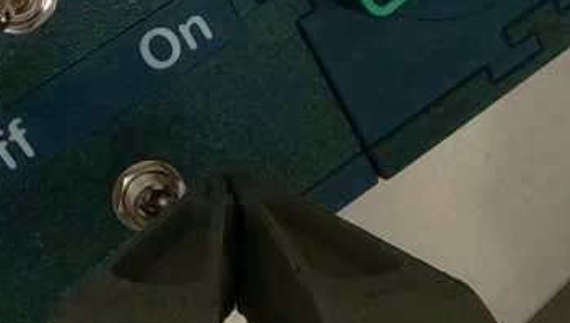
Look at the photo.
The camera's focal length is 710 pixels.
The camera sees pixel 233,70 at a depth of 0.177 m.
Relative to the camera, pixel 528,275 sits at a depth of 0.334 m.
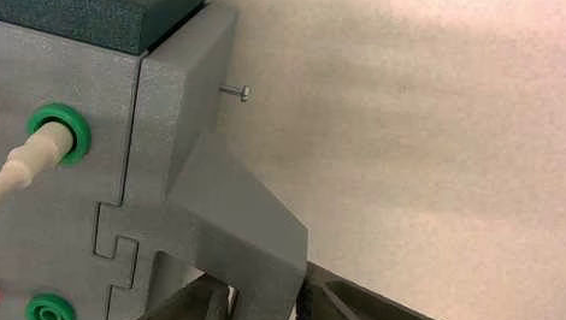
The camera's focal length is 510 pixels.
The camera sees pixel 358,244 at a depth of 0.221 m.
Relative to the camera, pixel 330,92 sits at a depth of 0.193 m.
